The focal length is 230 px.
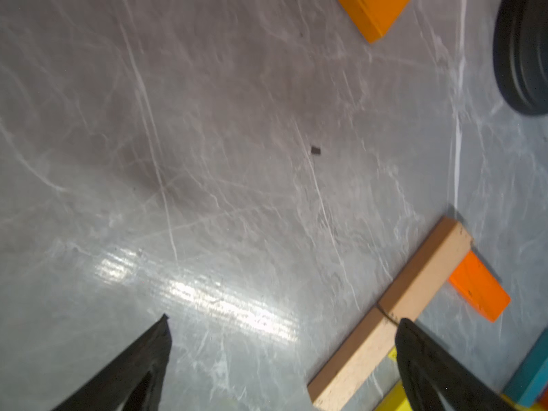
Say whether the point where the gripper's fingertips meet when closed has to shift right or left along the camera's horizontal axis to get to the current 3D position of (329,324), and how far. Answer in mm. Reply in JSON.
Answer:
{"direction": "right", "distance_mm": 41}

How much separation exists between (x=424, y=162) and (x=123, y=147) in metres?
0.199

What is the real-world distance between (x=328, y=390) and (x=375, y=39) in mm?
238

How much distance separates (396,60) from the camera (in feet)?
0.475

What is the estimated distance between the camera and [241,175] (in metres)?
0.142

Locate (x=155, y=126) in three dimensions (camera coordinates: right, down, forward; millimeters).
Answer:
(-63, -40, 126)

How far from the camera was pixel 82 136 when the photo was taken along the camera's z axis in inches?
4.76

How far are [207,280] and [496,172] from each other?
246mm

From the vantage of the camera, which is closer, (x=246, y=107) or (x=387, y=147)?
(x=246, y=107)

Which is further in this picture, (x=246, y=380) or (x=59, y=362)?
(x=246, y=380)

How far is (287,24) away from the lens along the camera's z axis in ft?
0.417

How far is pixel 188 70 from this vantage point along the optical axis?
0.404 ft

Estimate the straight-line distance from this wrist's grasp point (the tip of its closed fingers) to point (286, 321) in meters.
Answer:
0.088

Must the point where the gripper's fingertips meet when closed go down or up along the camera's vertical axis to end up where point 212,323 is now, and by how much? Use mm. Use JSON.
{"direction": "down", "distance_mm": 27}

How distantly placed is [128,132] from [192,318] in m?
0.115

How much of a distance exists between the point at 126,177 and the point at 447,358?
0.159 meters

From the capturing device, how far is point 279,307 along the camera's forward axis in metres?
0.172

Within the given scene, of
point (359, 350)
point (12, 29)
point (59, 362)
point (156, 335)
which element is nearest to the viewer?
point (156, 335)

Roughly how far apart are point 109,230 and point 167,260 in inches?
1.36

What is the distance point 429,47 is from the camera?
14.7 cm

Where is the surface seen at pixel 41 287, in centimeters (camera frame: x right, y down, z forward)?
(-12.9, 4.3, 13.5)

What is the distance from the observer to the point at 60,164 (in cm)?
12.2

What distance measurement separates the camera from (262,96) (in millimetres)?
134

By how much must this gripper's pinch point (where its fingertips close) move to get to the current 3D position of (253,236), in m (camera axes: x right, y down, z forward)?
(-0.018, -0.030, 0.058)

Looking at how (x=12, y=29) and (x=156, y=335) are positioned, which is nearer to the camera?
(x=156, y=335)

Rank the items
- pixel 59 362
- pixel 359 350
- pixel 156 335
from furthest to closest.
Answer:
pixel 359 350 > pixel 59 362 > pixel 156 335

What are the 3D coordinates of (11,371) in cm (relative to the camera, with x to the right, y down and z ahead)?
(-15.2, 9.1, 14.3)
